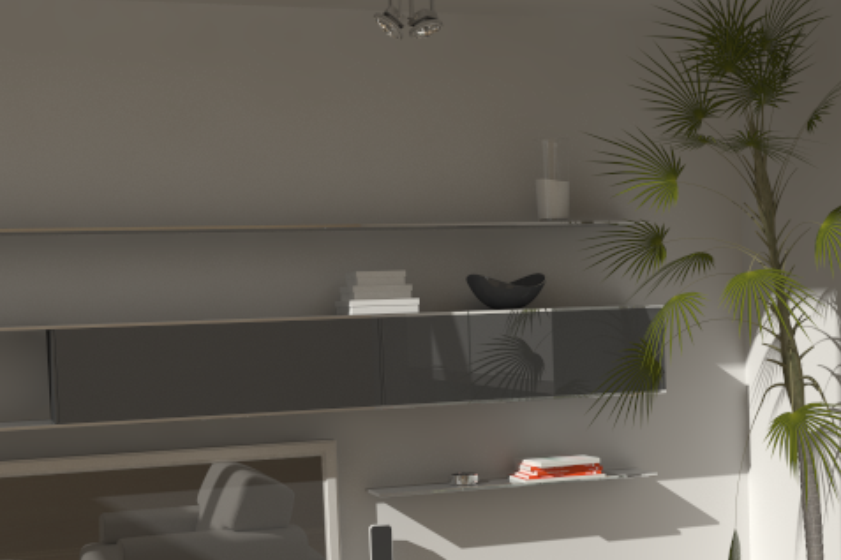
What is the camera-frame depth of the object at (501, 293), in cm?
542.7
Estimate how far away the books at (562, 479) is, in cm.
554.7
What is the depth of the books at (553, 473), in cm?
555.2
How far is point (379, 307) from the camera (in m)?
5.239
